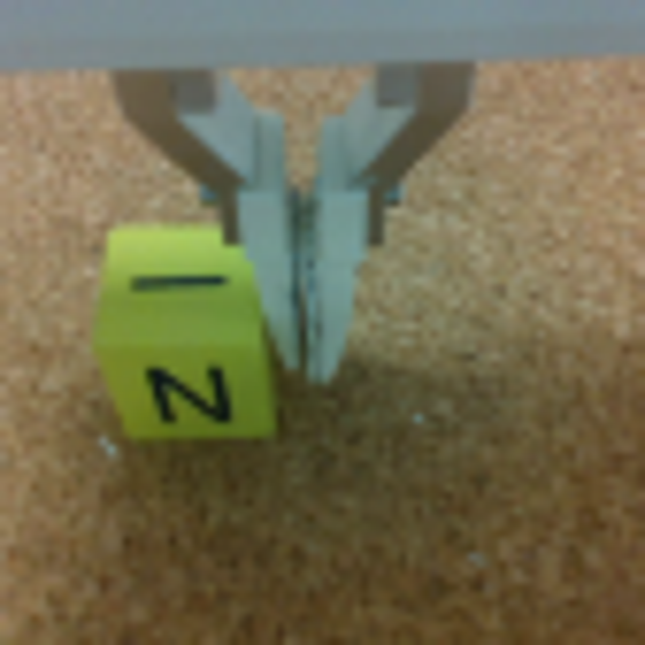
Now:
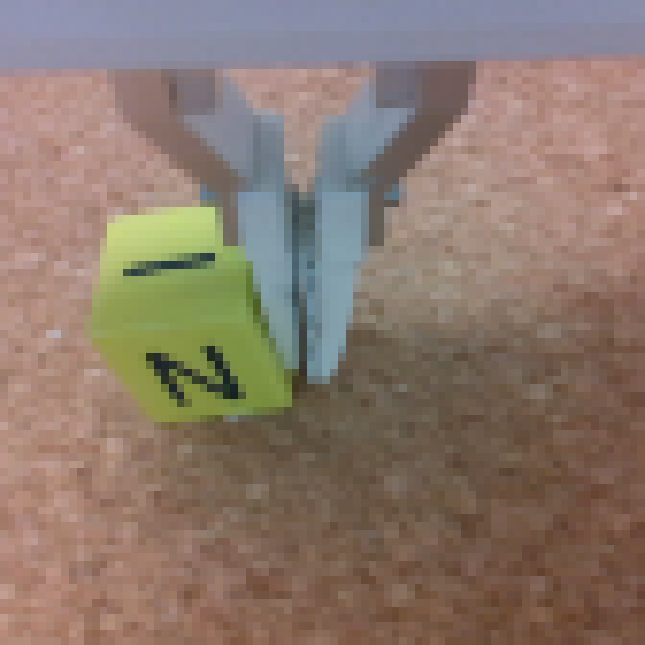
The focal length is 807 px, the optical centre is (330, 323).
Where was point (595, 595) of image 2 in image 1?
out of view
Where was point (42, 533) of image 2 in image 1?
out of view
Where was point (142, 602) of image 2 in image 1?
out of view
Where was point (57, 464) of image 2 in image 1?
out of view
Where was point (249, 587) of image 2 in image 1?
out of view
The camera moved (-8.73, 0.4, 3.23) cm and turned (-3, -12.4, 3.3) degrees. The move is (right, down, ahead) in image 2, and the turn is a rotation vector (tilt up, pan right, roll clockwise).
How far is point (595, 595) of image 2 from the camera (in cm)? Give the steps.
Same point in image 1: out of view, so can't triangulate
Depth by eye ≈ 14.6 cm
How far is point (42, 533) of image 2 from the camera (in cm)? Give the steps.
Same point in image 1: out of view, so can't triangulate
Depth by eye ≈ 17.6 cm
